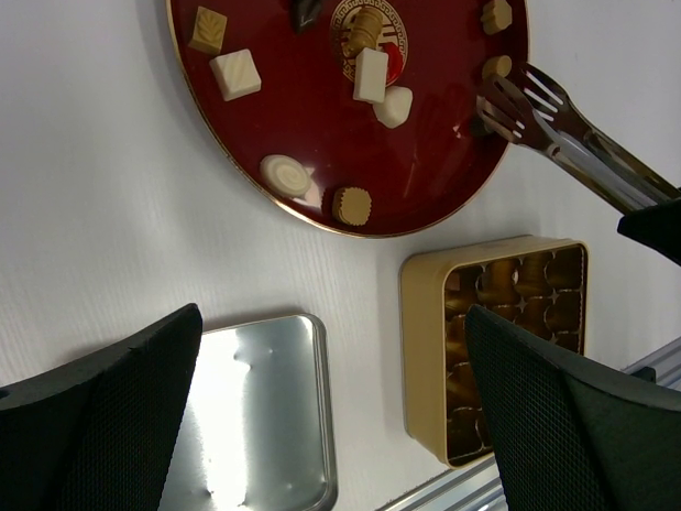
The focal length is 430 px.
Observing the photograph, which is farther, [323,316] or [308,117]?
[323,316]

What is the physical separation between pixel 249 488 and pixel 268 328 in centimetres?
13.0

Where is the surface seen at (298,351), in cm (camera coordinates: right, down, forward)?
(-3.3, 7.6, 34.0)

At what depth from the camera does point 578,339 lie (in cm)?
42.1

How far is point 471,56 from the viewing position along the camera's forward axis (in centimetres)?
38.2

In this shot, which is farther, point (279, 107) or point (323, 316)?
point (323, 316)

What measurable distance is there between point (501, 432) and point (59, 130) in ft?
0.914

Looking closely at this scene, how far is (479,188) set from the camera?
14.66 inches

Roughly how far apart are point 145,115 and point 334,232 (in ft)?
0.478

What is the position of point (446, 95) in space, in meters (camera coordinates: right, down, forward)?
(0.092, -0.139, 0.375)

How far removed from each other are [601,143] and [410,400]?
25.7 cm

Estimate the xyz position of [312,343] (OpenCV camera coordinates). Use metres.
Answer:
(-0.022, 0.070, 0.345)

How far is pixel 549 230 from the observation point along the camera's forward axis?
0.462m

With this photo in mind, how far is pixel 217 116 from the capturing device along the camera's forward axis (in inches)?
11.39

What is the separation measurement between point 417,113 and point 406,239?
10.6 cm

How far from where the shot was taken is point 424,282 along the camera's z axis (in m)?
0.350

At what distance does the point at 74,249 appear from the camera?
26.4cm

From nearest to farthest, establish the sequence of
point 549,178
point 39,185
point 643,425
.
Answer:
point 643,425, point 39,185, point 549,178

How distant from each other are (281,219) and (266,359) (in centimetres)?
10.7

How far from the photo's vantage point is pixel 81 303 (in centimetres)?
26.9

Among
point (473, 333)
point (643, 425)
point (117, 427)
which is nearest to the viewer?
point (643, 425)

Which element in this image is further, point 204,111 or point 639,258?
point 639,258

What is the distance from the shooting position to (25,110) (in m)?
0.245
